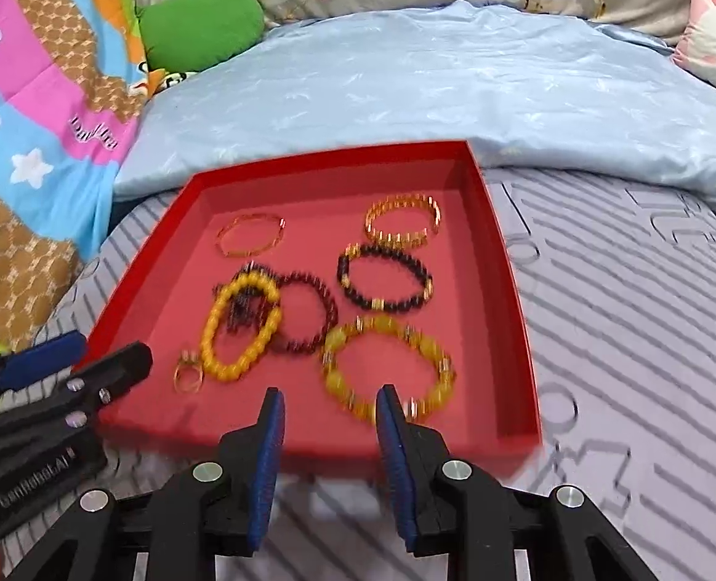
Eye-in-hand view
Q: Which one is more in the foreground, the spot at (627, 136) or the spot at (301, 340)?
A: spot at (301, 340)
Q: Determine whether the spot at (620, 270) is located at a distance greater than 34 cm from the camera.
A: No
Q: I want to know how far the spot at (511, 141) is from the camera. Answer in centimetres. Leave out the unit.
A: 30.2
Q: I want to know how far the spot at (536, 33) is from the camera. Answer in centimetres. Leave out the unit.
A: 62.7
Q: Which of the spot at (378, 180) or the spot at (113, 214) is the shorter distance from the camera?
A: spot at (378, 180)
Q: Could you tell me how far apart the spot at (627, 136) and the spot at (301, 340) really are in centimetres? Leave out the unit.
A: 37.4
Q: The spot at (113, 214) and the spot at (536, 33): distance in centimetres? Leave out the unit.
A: 87.4
